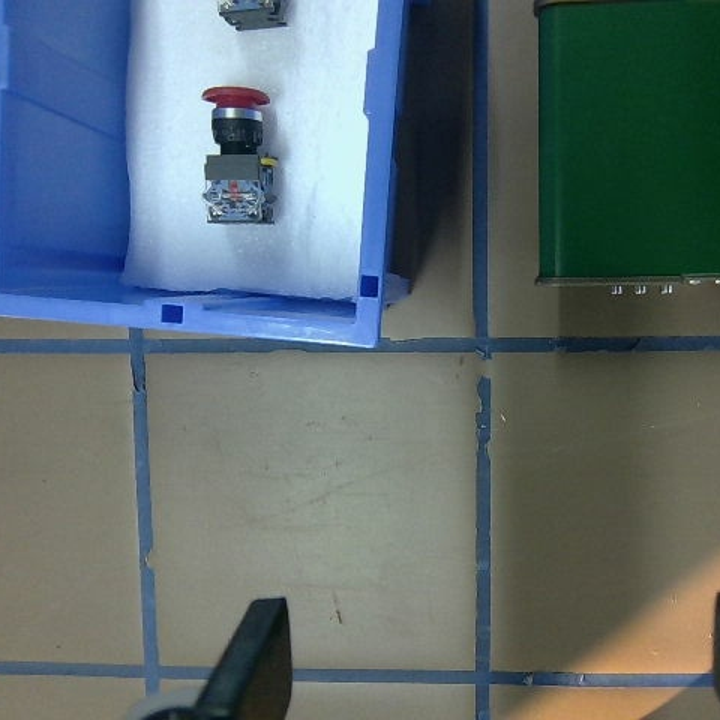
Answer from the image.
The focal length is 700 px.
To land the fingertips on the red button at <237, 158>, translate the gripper 13.4 cm left, 14.8 cm up and 26.6 cm forward.
